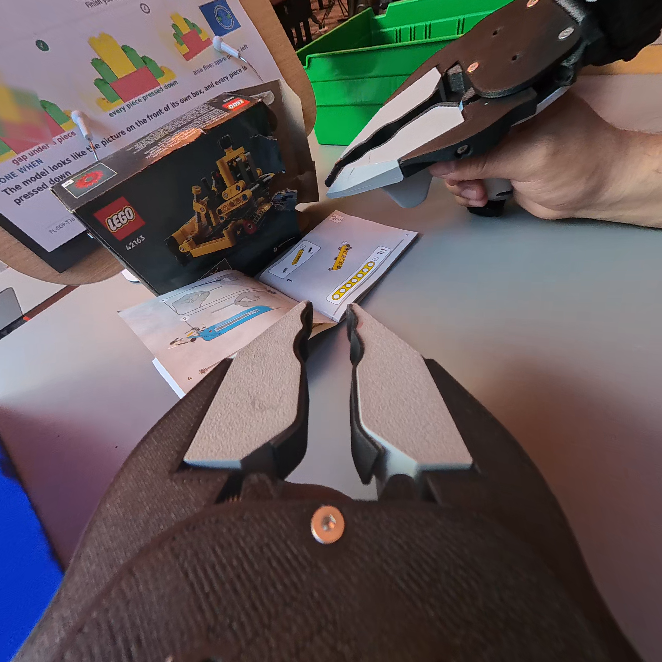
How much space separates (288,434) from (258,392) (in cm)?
1.8

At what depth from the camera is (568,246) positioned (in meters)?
0.217

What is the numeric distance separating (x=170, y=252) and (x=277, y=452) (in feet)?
0.627

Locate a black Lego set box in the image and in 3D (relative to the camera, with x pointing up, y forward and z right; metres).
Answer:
(186, 214), at (0.083, 0.198, -0.103)

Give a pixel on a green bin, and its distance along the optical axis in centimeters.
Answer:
[376,61], 29.7 centimeters

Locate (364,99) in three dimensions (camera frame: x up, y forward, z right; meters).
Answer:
(0.280, 0.336, 0.040)

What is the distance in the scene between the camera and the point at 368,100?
33.5 centimetres

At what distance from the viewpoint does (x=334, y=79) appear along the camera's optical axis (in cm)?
33.6

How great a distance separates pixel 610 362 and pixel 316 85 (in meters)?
0.422

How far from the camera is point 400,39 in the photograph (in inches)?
16.67

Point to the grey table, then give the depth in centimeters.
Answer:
[519,322], 19.0 centimeters

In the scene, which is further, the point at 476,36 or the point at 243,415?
the point at 476,36

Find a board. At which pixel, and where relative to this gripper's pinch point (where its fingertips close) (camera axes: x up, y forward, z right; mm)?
(125, 71), offset (195, 73, -166)

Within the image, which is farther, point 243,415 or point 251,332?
point 251,332

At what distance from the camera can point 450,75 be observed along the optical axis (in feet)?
0.581

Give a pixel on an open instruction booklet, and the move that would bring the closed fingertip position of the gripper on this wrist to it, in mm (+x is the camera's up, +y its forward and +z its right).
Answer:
[340, 261], offset (50, 106, 9)

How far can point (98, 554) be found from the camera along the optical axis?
49mm

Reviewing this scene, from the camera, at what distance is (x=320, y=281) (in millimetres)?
244

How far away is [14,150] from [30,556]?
10.25 inches

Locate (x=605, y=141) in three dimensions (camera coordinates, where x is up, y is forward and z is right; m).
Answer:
(0.117, 0.172, 0.169)

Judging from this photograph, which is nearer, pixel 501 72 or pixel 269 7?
pixel 501 72

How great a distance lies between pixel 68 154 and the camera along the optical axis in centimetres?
21.0
